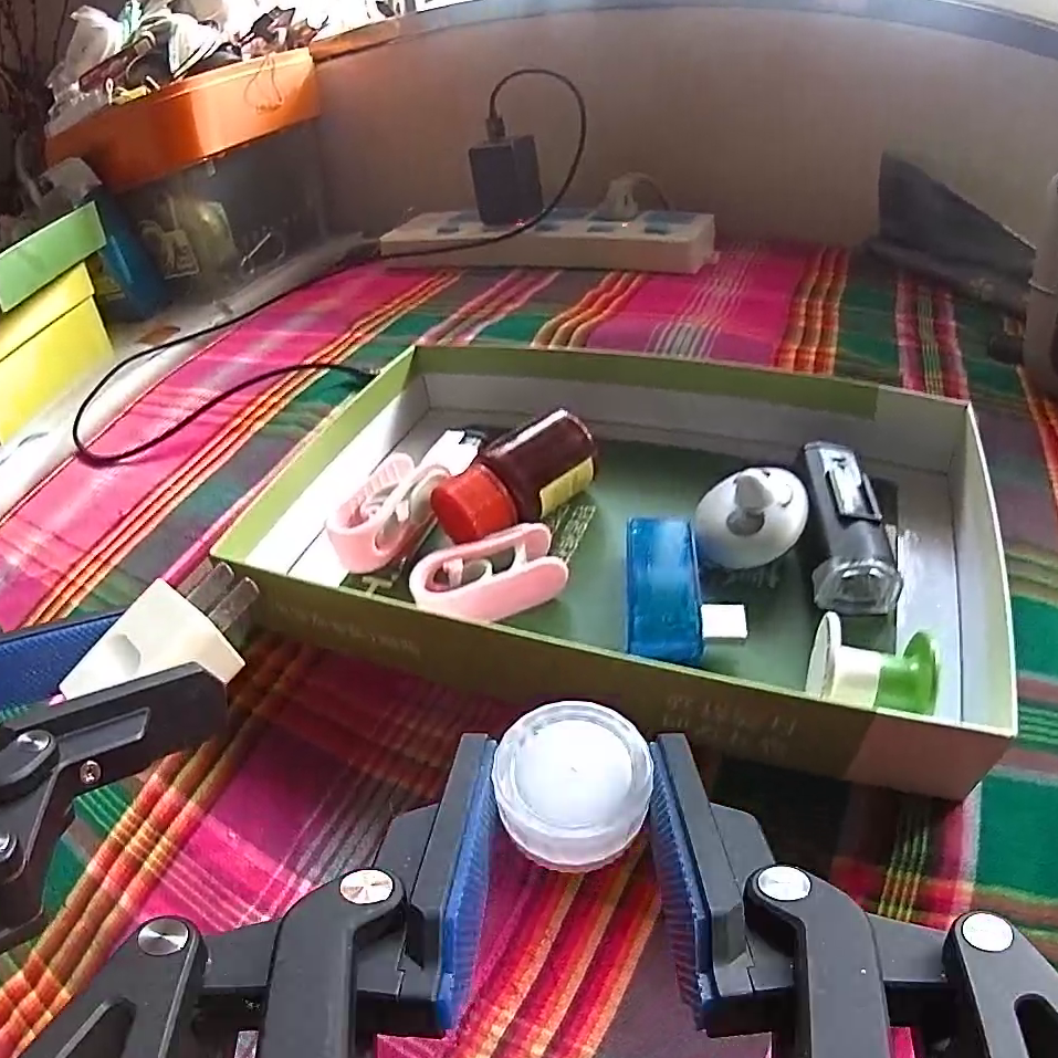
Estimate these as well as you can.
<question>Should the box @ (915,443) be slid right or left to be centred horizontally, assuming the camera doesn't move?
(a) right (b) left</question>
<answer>b</answer>
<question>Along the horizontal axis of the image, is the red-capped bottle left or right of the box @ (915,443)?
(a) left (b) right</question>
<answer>a</answer>
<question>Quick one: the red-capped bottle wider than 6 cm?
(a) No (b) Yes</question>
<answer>a</answer>
